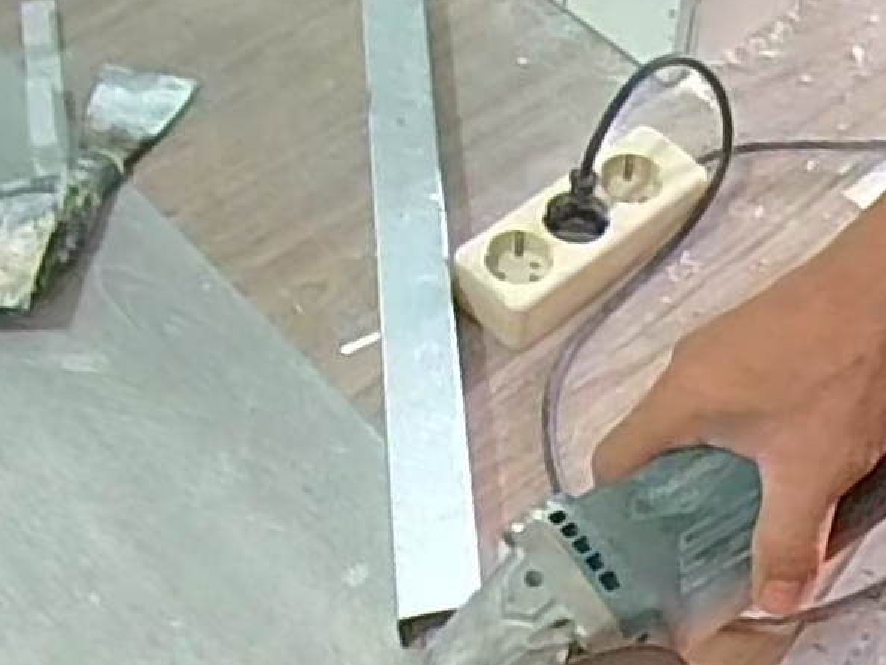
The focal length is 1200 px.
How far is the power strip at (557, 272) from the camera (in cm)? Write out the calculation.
Edge pixels: (467, 314), (695, 160)
Actual size ~ 15.6 cm
Size in pixels = sqrt((695 - 467)**2 + (314 - 160)**2) = 275 px
Distance from the camera = focal length * actual size / size in pixels = 1200 * 15.6 / 275 = 68.1 cm
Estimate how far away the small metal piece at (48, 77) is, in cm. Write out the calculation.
Edge pixels: (38, 0), (53, 176)
Actual size ~ 10.7 cm
Size in pixels = sqrt((53 - 38)**2 + (176 - 0)**2) = 177 px
Distance from the camera = focal length * actual size / size in pixels = 1200 * 10.7 / 177 = 72.5 cm
